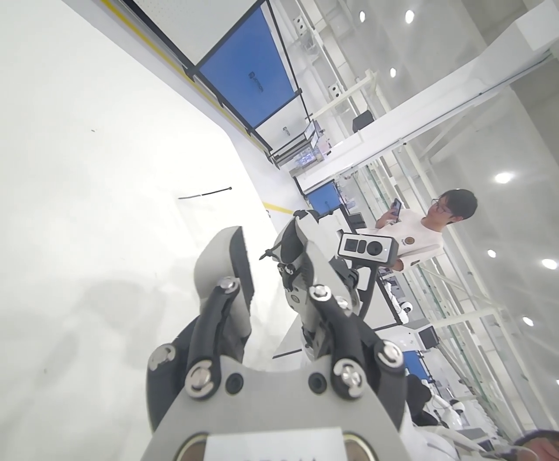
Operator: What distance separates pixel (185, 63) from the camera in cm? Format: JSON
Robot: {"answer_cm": 181}
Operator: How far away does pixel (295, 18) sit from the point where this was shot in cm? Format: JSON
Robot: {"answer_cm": 343}
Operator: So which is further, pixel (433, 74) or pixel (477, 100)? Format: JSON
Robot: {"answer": "pixel (433, 74)"}
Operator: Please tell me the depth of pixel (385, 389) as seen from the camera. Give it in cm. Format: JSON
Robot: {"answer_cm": 6}
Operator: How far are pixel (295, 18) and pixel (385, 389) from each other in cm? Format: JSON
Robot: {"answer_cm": 529}
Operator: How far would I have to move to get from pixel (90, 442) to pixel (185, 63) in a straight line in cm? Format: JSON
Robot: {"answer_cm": 259}
